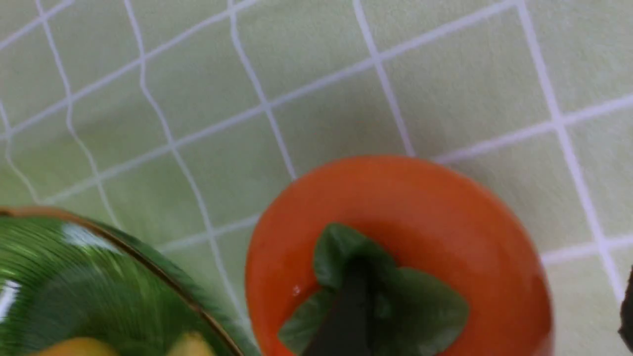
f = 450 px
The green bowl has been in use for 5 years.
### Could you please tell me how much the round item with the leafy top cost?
Can't tell from the photo.

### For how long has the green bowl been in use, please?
5 years.

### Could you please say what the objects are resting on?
A light green cloth.

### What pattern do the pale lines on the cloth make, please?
A grid of checks.

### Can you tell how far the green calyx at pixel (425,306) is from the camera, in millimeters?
111

